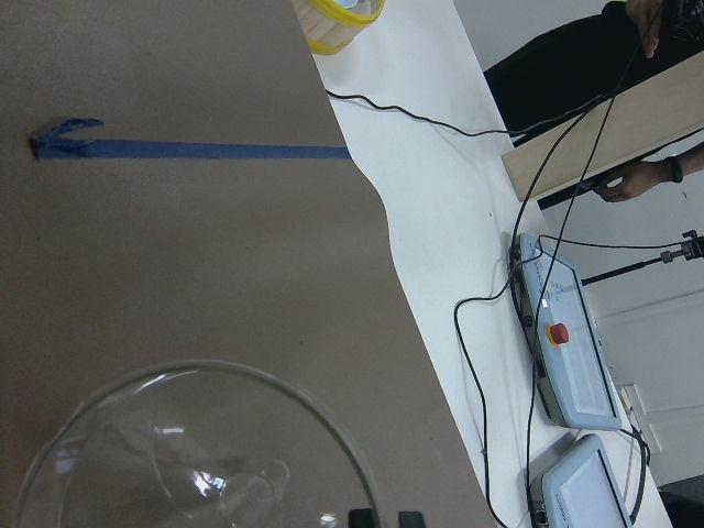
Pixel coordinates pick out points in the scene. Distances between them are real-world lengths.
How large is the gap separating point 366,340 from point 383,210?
0.108 meters

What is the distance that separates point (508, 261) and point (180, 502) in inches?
26.15

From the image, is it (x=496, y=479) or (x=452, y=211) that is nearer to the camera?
(x=496, y=479)

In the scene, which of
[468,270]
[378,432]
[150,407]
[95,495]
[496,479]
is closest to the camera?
[95,495]

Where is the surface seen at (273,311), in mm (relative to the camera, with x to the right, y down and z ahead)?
(-44, 25, 283)

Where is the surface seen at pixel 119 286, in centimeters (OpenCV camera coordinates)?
(-10.2, 0.9, 22.5)

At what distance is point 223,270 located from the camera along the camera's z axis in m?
0.268

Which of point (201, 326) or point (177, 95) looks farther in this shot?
point (177, 95)

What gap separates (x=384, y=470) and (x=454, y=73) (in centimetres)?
77.0

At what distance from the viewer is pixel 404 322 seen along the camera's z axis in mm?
364

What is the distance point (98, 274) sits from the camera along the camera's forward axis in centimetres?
22.0

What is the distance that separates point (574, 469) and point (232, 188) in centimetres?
57.5

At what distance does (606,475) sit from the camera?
703 mm

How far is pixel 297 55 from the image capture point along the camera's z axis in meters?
0.380

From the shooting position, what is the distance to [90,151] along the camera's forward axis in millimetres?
236

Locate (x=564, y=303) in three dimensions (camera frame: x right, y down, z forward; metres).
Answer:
(0.336, 0.057, 0.811)

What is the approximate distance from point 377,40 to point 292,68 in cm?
40.5

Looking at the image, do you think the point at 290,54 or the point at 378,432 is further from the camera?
the point at 290,54

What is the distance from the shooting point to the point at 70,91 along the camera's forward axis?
239 millimetres

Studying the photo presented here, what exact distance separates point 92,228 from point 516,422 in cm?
56.6

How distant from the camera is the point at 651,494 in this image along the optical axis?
886 millimetres

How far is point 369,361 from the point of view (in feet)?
1.069

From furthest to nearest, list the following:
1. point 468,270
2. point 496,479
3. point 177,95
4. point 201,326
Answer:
point 468,270 > point 496,479 > point 177,95 > point 201,326
